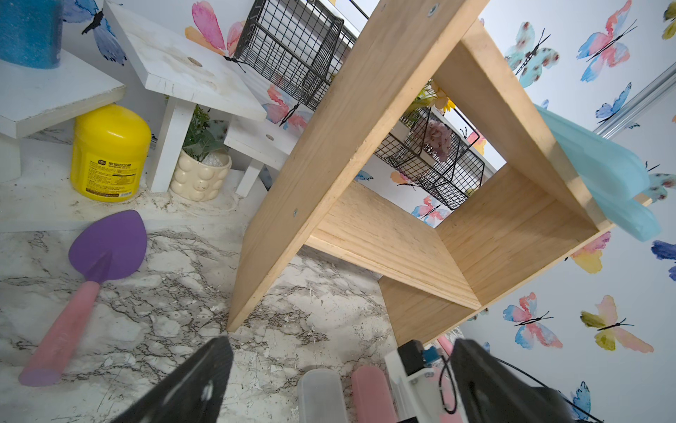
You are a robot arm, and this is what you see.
<question>which side of the image does the purple trowel at pixel (x=106, y=253) need to move toward to line up with the gripper?</question>
<answer>Right.</answer>
<question>Does the pink handle at pixel (x=76, y=310) fall outside a 80 cm radius around the gripper's fingertips?</question>
<answer>Nope.</answer>
